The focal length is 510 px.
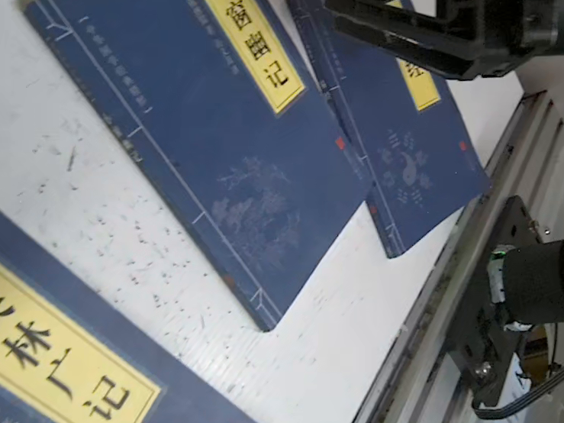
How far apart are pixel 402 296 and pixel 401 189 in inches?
2.86

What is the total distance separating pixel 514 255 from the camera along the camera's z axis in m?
0.42

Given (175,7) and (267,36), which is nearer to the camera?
(175,7)

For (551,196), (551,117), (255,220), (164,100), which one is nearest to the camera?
(164,100)

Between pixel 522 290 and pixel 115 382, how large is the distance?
1.078ft

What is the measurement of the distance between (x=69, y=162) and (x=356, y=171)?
0.589 feet

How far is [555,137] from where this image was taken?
0.63m

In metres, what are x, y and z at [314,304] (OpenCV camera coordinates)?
(0.020, 0.052, 0.313)

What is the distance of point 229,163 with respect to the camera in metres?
0.28

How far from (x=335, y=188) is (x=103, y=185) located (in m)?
0.14

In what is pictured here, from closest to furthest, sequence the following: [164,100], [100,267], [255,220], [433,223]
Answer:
[100,267], [164,100], [255,220], [433,223]

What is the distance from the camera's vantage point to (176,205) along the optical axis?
256 mm

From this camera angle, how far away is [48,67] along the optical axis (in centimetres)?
23.6

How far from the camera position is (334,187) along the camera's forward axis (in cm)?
32.6

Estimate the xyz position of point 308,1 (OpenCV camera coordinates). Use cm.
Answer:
(1.9, -13.4, 35.2)

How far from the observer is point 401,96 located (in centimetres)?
39.6

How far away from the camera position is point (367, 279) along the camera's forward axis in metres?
0.35

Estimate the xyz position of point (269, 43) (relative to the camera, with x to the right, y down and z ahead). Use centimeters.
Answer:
(-0.7, -9.4, 30.9)

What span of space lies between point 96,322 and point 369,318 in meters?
0.19

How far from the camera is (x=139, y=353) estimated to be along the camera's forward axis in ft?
0.73

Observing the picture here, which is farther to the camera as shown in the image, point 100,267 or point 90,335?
point 100,267

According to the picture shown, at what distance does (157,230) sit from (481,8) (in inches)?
7.02

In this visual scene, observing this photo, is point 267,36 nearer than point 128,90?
No
